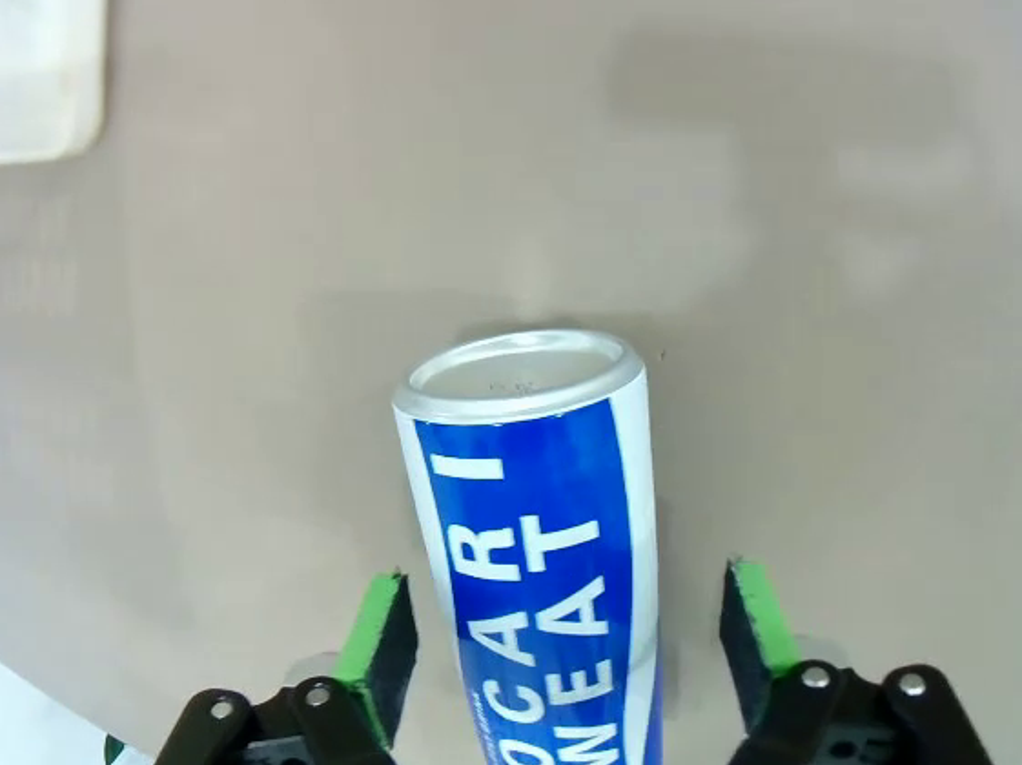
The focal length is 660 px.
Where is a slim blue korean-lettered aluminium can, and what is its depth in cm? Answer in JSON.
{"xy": [523, 425], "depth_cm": 11.3}
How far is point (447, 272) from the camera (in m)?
0.16
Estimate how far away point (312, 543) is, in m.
0.20
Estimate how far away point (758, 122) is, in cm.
13.0
